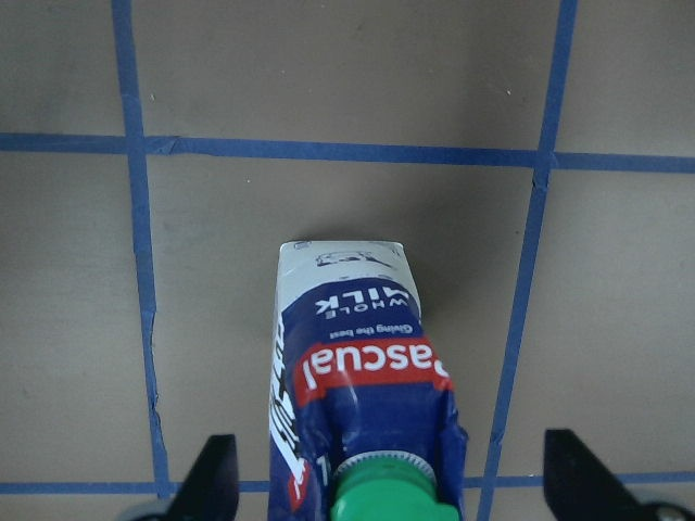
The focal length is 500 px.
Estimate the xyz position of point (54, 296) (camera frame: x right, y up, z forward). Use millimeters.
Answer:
(-184, -25, 309)

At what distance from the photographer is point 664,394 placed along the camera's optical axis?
36.4cm

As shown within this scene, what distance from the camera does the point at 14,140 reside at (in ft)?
0.911

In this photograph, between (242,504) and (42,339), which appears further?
(242,504)

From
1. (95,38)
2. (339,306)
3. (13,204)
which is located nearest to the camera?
(339,306)

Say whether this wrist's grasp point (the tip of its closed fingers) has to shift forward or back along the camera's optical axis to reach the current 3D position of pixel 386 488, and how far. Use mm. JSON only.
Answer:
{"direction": "back", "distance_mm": 25}

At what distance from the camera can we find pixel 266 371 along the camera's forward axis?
0.336 meters

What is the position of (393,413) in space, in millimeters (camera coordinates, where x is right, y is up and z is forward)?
(12, -46, 146)

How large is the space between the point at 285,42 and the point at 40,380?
264 mm

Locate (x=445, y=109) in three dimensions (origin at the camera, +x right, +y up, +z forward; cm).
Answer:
(5.3, 8.5, 28.9)

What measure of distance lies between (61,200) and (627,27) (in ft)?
1.107

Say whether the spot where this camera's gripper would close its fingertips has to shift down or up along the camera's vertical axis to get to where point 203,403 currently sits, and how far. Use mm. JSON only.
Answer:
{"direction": "down", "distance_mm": 39}

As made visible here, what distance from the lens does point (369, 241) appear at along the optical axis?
31.1 cm

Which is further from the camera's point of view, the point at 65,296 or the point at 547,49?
the point at 65,296

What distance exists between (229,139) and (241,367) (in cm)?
14.8

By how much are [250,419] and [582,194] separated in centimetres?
26.4

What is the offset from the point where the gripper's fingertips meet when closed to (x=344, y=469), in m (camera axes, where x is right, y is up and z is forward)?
(-0.013, 0.000, -0.017)

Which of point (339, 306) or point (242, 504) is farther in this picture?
point (242, 504)

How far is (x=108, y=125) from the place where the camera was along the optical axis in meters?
0.279

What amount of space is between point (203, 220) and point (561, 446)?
0.762 ft

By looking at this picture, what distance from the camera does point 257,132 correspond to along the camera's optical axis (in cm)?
28.6

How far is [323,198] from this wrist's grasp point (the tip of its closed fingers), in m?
0.173

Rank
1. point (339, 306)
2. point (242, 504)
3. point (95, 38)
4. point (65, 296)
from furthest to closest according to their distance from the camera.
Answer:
point (242, 504)
point (65, 296)
point (95, 38)
point (339, 306)

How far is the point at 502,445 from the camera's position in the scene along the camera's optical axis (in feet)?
1.211

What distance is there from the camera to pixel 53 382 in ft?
1.075

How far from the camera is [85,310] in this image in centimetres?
31.3

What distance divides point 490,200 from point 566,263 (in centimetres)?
6.9
